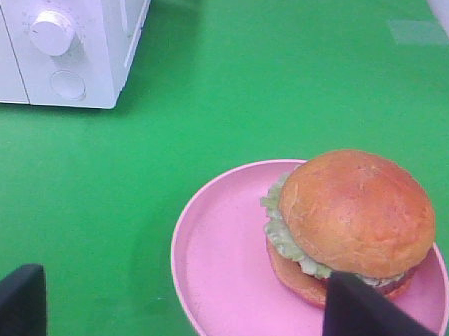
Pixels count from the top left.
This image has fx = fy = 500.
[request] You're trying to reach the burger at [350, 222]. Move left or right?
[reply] right
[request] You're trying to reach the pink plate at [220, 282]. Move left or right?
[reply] right
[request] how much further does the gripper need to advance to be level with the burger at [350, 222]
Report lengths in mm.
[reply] 187
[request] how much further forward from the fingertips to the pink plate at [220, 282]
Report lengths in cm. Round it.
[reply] 24
